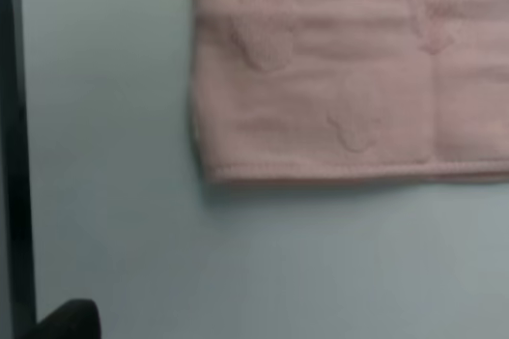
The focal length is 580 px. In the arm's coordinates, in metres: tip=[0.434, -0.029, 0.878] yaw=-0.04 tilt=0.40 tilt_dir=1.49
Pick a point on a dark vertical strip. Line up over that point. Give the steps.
Dark vertical strip: at (8, 125)
Going straight down, the gripper lands at: (295, 235)
Error right in the picture ≈ -0.132 m
Error up in the picture ≈ 0.051 m
Picture right, in the arm's axes = (cos(yaw), sin(yaw)) = (cos(-0.04), sin(-0.04)) = (0.999, -0.040)
Picture up, in the arm's axes = (-sin(yaw), cos(yaw)) = (0.040, 0.999)
Move = error right × picture right + error up × picture up = -0.132 × (0.999, -0.040) + 0.051 × (0.040, 0.999) = (-0.130, 0.056) m
Goal = tip + move = (0.434, -0.029) + (-0.130, 0.056) = (0.304, 0.027) m
Length of the move = √((-0.130)² + 0.056²) = 0.142 m
Lined up already (within 0.02 m)? 0.142 ≥ 0.02, so no
